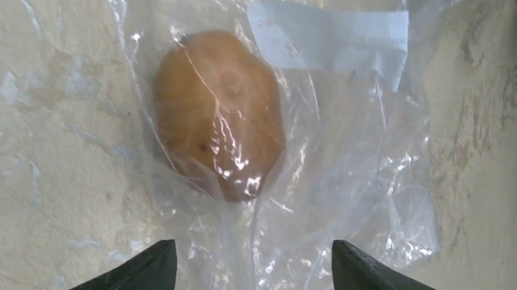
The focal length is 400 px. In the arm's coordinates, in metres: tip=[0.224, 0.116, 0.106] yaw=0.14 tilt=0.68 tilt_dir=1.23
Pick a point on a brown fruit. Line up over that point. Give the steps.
Brown fruit: at (216, 88)
Going straight down, the gripper lands at: (213, 203)
Error right in the image ≈ 0.000 m
Error up in the image ≈ 0.058 m
Image right, in the arm's axes = (cos(yaw), sin(yaw)) = (cos(0.14), sin(0.14)) = (0.990, 0.140)
Image up, in the arm's axes = (-sin(yaw), cos(yaw)) = (-0.140, 0.990)
Move = error right * image right + error up * image up = 0.000 * (0.990, 0.140) + 0.058 * (-0.140, 0.990) = (-0.008, 0.057) m
Goal = tip + move = (0.224, 0.116) + (-0.008, 0.057) = (0.216, 0.173) m
Length of the move = sqrt((-0.008)^2 + 0.057^2) = 0.058 m
Lined up before the move (within 0.02 m)? 0.058 >= 0.02, so no
